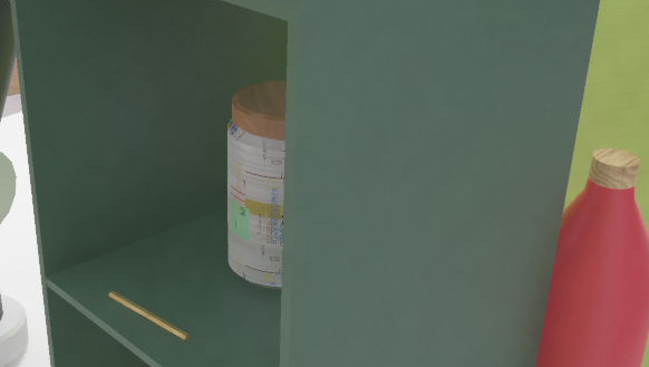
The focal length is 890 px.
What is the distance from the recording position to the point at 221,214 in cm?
65.7

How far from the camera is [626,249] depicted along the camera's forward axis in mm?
573

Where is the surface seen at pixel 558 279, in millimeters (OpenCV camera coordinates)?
(154, 63, 584)

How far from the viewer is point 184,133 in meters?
0.61

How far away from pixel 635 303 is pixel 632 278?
0.057 ft

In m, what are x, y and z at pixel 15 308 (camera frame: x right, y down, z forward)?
(-0.306, 0.123, 0.875)

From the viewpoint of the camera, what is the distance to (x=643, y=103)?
28.41 inches

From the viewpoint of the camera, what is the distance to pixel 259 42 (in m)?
0.64

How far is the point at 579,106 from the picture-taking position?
1.740 feet

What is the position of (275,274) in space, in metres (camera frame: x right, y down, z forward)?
(-0.031, 0.057, 0.556)

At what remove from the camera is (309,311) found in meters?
0.40

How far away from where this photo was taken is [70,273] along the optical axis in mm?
575

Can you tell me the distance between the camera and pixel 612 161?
0.57m
